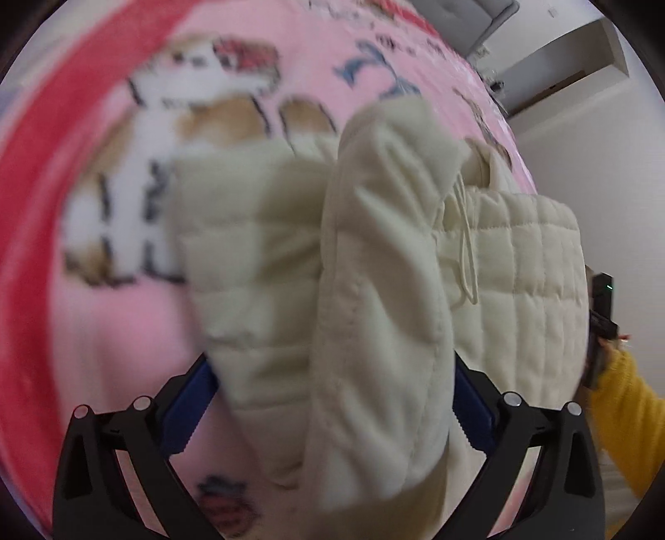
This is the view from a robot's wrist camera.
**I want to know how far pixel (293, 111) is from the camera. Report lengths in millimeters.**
159 millimeters.

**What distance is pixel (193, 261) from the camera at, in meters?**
0.092 meters.

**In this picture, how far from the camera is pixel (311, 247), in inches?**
4.1 inches.

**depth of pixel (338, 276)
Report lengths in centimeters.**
7.7 centimeters.

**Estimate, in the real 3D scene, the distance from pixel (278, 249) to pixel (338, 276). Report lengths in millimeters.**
35 millimeters.

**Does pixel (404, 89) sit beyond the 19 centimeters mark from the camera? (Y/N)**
Y.

